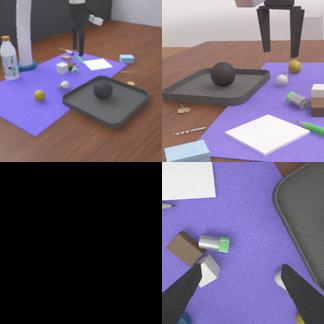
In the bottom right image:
Query: Tell me how far into the scene the battery sits, measured from the camera. In centimeters, please. Round it.
Result: About 20 cm.
Query: Please report the distance between the lens and the block @ [185, 248]. In centimeters, please. Round it.
Result: About 21 cm.
Query: Project the fingertip-to-cube @ [208, 270] vector onto the approach axis: how long is it? In centimeters, please. Round it.
Result: About 7 cm.
Query: How much left-right adjustment before the fingers are lined up with the cube @ [208, 270]? In centimeters, please. Round it.
Result: Left 6 cm.
